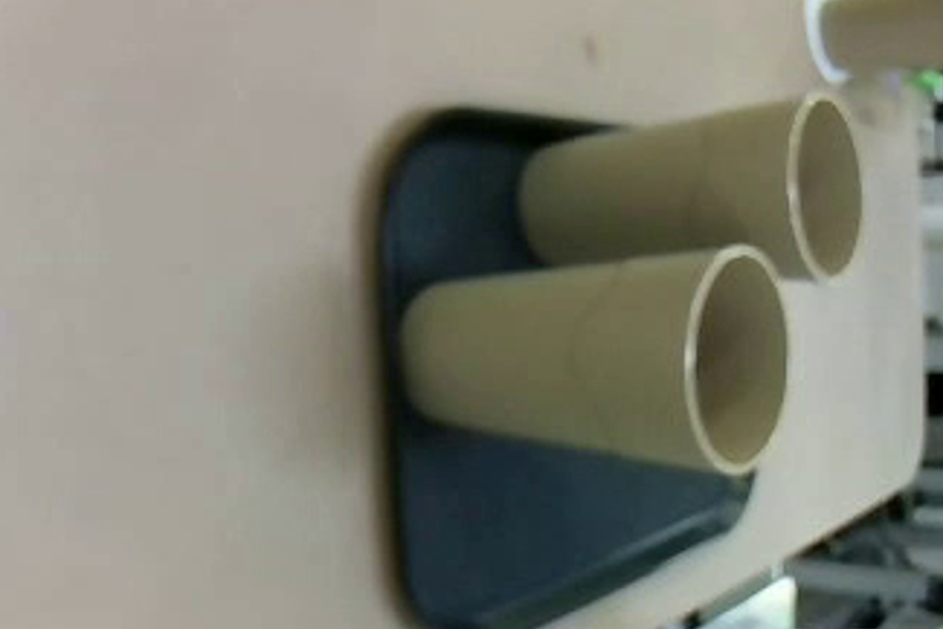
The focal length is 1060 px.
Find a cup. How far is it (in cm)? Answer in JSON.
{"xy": [633, 357], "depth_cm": 37.9}
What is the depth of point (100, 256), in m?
0.359
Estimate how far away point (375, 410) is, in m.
0.467
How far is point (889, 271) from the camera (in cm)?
96.6
